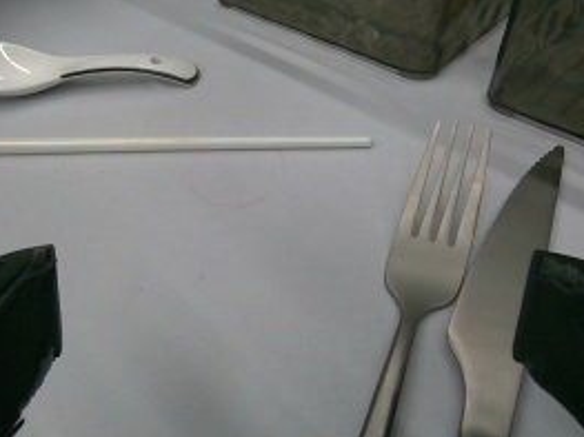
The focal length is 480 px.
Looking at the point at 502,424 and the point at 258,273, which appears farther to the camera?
the point at 258,273

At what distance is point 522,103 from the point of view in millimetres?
198

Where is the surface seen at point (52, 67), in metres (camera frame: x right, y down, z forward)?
(-0.125, -0.079, 0.240)

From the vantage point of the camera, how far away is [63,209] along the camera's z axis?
0.189 meters

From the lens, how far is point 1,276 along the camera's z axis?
2.64 inches

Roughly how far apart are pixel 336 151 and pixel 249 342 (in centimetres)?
8.8

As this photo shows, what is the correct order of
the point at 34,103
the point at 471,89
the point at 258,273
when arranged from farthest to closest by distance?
1. the point at 34,103
2. the point at 471,89
3. the point at 258,273

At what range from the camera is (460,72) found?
0.225 meters

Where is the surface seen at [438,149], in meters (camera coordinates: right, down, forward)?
(0.056, -0.027, 0.195)

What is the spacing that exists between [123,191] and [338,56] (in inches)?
4.89

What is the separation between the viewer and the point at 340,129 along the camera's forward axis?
20.6cm

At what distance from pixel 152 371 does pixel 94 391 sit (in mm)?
18

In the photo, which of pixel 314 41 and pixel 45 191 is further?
pixel 314 41

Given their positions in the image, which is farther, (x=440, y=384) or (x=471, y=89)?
(x=471, y=89)

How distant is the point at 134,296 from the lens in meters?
0.160

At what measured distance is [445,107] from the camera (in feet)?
0.689

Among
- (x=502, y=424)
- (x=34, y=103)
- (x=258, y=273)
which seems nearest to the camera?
(x=502, y=424)

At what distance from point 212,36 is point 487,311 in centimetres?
20.2

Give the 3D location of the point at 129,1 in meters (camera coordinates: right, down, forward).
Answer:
(-0.106, -0.142, 0.306)

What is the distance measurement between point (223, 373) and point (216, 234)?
0.054 m

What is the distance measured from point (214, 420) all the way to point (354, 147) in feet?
0.385

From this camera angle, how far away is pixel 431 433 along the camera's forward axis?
0.127m

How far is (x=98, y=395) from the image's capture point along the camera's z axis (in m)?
0.138
